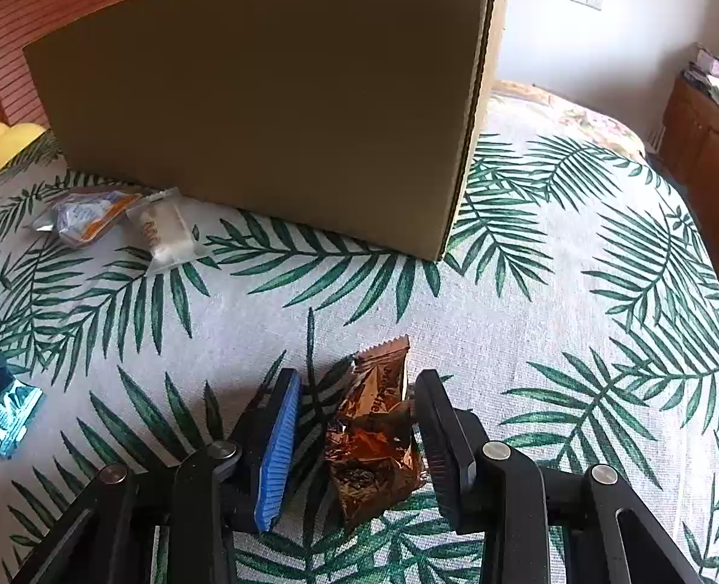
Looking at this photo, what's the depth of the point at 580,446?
It's 11.1 cm away.
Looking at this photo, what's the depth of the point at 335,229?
It's 17.3 cm away.
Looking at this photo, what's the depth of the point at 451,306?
It's 15.1 cm away.
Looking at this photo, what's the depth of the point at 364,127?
It's 12.4 cm away.
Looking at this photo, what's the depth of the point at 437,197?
It's 13.7 cm away.
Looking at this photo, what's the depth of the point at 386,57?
It's 10.0 cm away.
